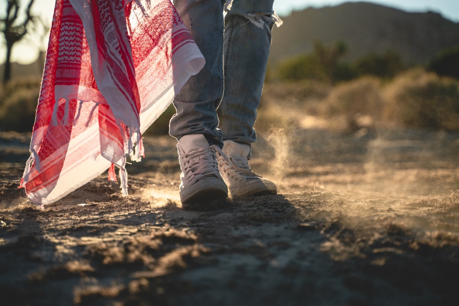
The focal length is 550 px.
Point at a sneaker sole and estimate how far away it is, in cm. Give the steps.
Pixel: (205, 195)
Opposite edges: (181, 202), (227, 189)
Apparent size = √((227 - 181)² + (202 - 189)²) = 48 px
Real size ≈ 10.3 cm
Distance from the camera = focal length · real size / apparent size = 550 · 10.3 / 48 = 118.0 cm
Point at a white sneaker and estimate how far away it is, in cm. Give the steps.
Pixel: (199, 174)
Opposite edges: (191, 135), (207, 209)
Apparent size = √((207 - 191)² + (209 - 135)²) = 76 px
Real size ≈ 17.0 cm
Distance from the camera = focal length · real size / apparent size = 550 · 17.0 / 76 = 123.0 cm
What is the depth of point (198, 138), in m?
1.28
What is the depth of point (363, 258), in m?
0.89
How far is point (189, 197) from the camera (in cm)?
119.2
